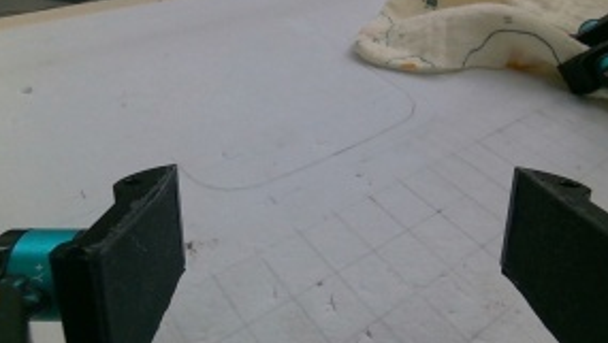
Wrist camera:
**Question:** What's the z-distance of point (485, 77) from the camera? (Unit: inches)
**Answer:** 12.0 inches.

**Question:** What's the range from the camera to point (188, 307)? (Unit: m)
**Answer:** 0.161 meters.

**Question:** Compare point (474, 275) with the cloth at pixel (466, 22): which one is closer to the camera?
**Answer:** Point (474, 275).

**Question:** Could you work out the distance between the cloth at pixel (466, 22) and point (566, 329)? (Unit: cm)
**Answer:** 26.3 centimeters.

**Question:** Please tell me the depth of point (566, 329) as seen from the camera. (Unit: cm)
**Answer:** 8.1 centimeters.

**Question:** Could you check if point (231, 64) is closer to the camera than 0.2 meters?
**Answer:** No.

